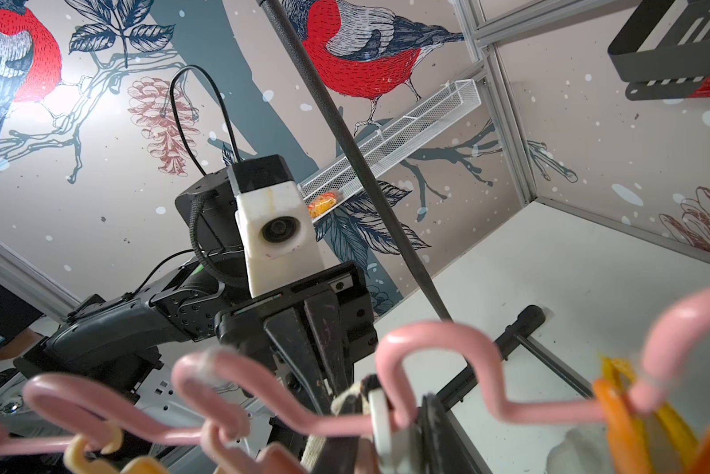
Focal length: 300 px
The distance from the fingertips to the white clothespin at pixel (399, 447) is 0.02 m.
